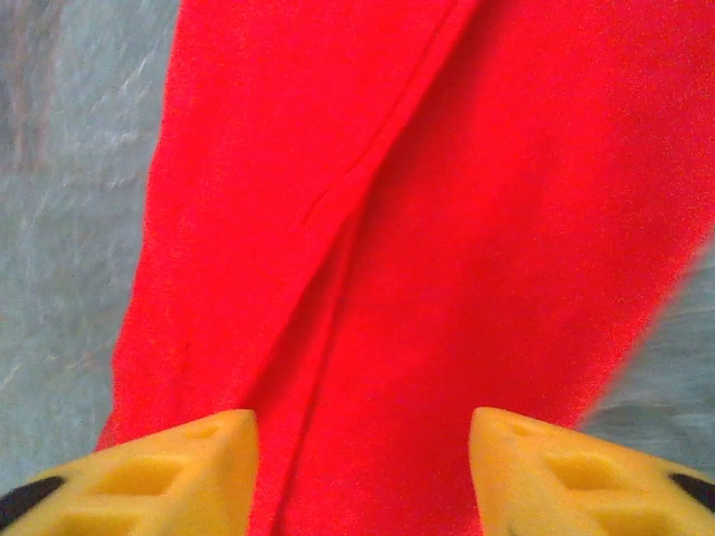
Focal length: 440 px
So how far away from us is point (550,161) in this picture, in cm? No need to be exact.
10 cm
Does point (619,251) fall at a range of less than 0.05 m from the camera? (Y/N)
N
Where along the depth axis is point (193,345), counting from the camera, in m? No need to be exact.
0.18 m
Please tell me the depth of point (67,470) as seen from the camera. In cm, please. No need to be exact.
7 cm
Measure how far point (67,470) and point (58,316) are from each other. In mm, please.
231 mm
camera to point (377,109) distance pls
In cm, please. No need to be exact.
13 cm
